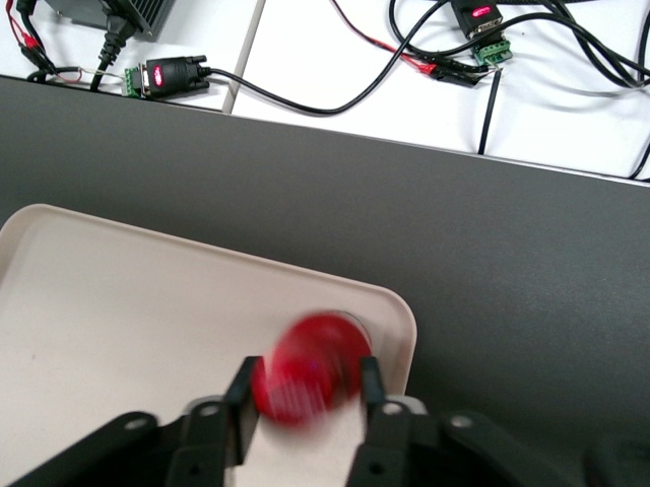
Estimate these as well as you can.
nearer the camera? point (x=519, y=373) or point (x=6, y=233)
(1) point (x=6, y=233) (2) point (x=519, y=373)
Answer: (2)
camera to point (x=511, y=220) distance pls
(1) 4.0 inches (2) 12.3 inches (3) 7.1 inches
Answer: (2)
Which is closest to the camera between point (x=569, y=132) and point (x=251, y=43)?
(1) point (x=251, y=43) (2) point (x=569, y=132)
Answer: (2)
At what distance from the camera does point (x=144, y=387) appear?
(1) 12.5 inches (2) 52.6 inches (3) 107.8 inches (4) 25.7 inches
Answer: (1)
What's the z-distance of point (x=266, y=202) from the camera?
(1) 3.9 inches (2) 7.2 inches (3) 2.1 inches (4) 13.4 inches
Answer: (4)
How far apart, point to point, are point (x=569, y=132) and point (x=144, y=387)?
(1) 34.0 inches (2) 146.3 inches (3) 70.6 inches (4) 16.4 inches
Answer: (4)
